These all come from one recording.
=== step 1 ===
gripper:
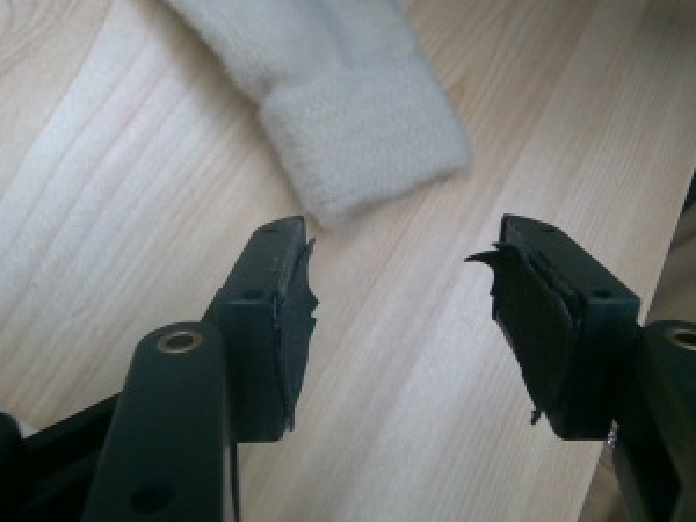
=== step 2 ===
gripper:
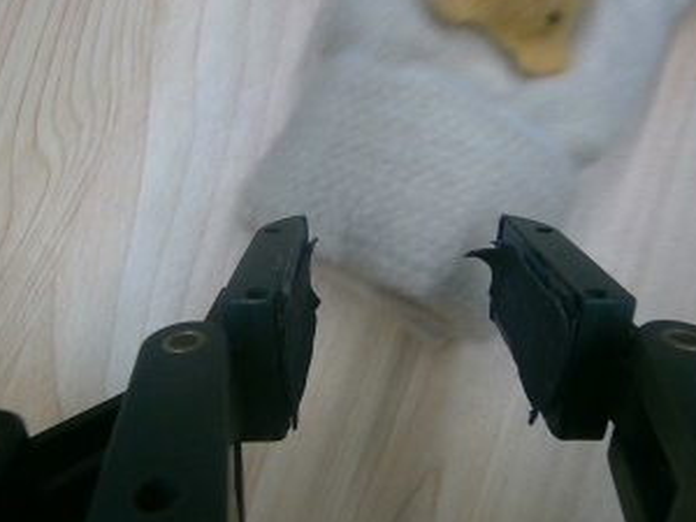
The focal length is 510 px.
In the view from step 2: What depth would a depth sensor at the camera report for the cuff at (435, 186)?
14.4cm.

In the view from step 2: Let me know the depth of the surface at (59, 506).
6.4cm.

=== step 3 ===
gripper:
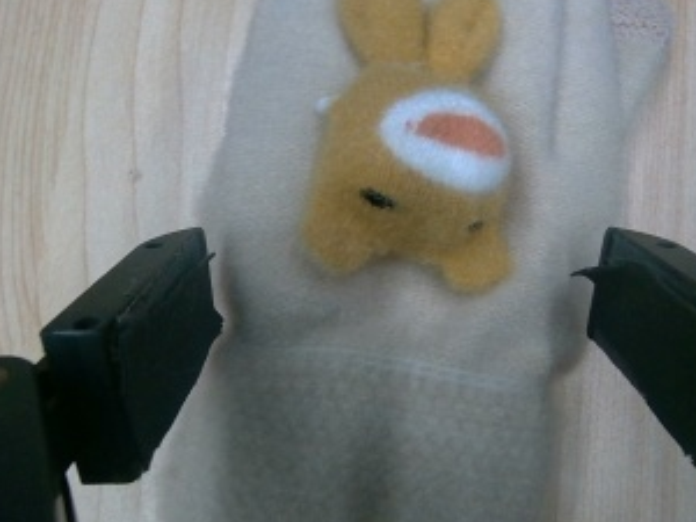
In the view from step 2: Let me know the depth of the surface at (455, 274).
14.2cm.

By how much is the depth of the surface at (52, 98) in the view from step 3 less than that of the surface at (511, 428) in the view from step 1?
3.0cm.

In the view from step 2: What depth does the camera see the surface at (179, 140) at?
16.8cm.

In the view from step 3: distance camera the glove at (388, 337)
9.5cm.

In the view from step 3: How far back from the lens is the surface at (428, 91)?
9.0cm.

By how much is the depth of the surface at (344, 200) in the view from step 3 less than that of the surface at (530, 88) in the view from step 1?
14.5cm.

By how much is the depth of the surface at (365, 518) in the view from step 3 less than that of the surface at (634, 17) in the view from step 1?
17.3cm.

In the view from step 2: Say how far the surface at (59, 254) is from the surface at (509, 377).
14.8cm.

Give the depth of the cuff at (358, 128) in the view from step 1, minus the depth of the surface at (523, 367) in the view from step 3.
9.9cm.

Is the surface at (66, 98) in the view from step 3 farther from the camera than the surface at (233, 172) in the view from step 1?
No.

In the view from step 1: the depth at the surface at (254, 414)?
8.2cm.

